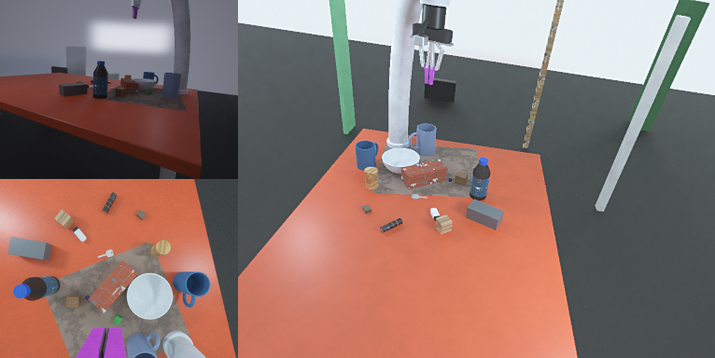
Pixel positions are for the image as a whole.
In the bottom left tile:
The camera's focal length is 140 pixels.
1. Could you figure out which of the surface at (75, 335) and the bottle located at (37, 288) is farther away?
The surface at (75, 335).
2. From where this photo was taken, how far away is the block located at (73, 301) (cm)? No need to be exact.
42 cm.
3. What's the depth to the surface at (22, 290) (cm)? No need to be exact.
31 cm.
